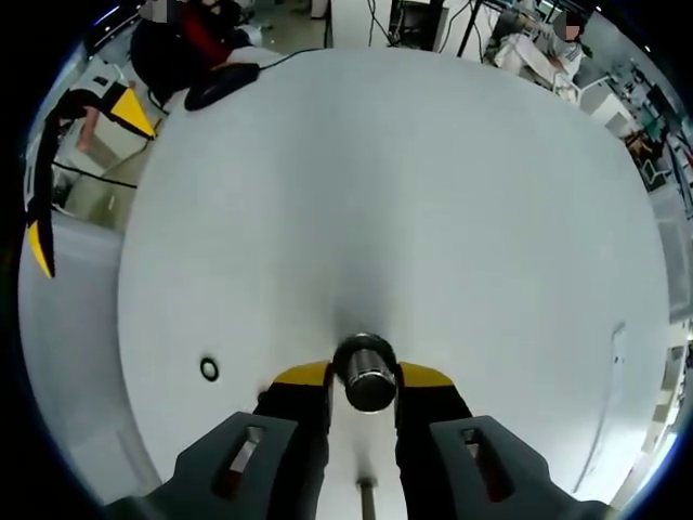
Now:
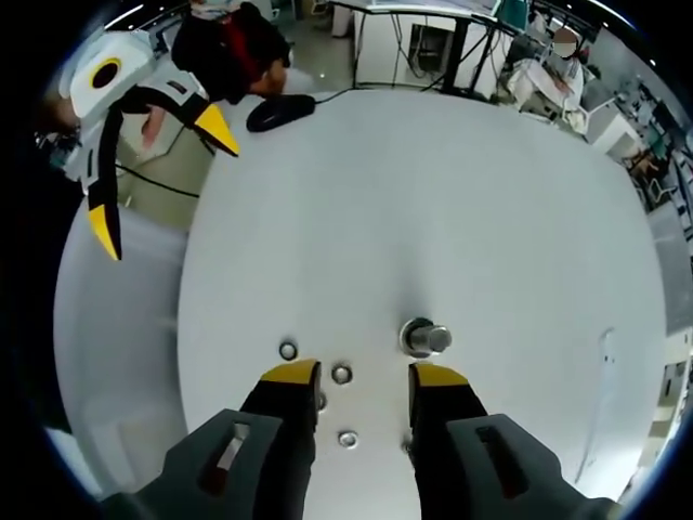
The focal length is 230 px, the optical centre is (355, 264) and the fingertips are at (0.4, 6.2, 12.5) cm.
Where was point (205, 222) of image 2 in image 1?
[141, 218]
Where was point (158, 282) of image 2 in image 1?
[101, 289]
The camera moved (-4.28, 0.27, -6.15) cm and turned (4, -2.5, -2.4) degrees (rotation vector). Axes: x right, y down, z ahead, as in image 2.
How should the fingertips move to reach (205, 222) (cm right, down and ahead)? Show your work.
Same point in image 1: (141, 218)
Lens distortion: too large to triangulate
Depth ≈ 24.1 cm
Right of the camera ≈ -18.9 cm
Down from the camera ≈ -5.2 cm
From the fingertips = (right, down, depth) - fingertips = (-18.9, -5.2, 24.1) - (0.4, 6.2, 12.5) = (-19.3, -11.4, 11.6) cm
Would closing now pinch that exact spot? no
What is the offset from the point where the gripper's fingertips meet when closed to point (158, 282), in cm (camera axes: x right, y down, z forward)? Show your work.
Same point in image 1: (101, 289)
Lens distortion: too large to triangulate
Depth ≈ 20.7 cm
Right of the camera ≈ -24.4 cm
Down from the camera ≈ 2.3 cm
From the fingertips = (right, down, depth) - fingertips = (-24.4, 2.3, 20.7) - (0.4, 6.2, 12.5) = (-24.8, -3.9, 8.2) cm
Would closing now pinch that exact spot? no
